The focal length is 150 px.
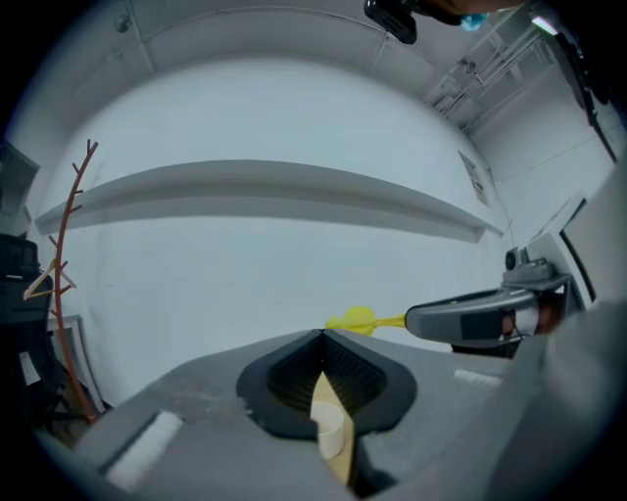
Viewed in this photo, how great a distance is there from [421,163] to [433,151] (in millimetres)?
339

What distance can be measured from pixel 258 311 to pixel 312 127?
818mm

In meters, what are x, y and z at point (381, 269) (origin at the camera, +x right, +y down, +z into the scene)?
(0.327, 0.080, 0.698)

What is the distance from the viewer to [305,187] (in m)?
0.64

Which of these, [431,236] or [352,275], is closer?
[352,275]

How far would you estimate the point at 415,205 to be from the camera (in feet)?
2.65

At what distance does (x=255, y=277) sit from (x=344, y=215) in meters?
0.48

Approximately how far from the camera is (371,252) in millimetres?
697

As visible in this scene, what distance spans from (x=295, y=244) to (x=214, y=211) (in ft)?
1.24

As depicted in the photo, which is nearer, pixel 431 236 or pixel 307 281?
pixel 307 281

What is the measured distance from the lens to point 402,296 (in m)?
0.71

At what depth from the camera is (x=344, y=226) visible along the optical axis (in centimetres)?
67.9

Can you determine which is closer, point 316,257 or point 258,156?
point 258,156

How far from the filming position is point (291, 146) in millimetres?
500

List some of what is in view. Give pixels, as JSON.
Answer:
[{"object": "cup", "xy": [331, 431]}]

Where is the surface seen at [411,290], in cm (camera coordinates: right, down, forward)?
(53.9, 20.6, 73.3)

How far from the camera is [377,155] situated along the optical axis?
2.004 ft

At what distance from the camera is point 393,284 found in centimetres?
70.5
